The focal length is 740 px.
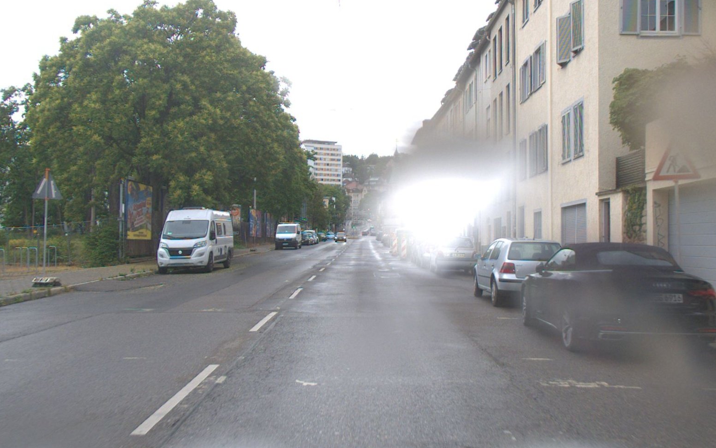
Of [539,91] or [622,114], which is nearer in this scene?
[622,114]

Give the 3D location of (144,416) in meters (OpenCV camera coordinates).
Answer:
(-1.80, 1.56, 6.33)

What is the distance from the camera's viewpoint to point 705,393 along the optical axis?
7270mm

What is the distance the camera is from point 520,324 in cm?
1238

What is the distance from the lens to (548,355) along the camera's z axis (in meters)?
9.36

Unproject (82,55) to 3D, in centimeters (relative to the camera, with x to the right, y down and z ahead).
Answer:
(-1243, -724, 3388)

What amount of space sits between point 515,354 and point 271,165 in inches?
1204

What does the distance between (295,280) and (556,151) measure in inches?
486

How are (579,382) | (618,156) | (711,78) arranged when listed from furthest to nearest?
1. (618,156)
2. (711,78)
3. (579,382)

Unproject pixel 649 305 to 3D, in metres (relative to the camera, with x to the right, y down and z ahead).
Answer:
(3.55, 0.95, 8.98)

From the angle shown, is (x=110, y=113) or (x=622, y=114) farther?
(x=110, y=113)

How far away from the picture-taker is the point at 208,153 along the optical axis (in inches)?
1344

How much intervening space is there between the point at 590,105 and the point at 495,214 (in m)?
16.9

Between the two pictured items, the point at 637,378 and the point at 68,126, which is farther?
the point at 68,126

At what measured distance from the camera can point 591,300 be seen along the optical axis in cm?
918

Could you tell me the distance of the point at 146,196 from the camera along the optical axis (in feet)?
119

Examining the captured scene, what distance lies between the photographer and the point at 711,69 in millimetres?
16145

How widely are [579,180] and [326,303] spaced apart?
13305 millimetres

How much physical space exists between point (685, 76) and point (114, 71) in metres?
24.6

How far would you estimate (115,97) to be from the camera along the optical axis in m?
33.6

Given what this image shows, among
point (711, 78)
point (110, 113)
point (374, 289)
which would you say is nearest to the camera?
point (711, 78)

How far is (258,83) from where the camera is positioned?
116ft

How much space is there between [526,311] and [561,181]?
54.3 feet
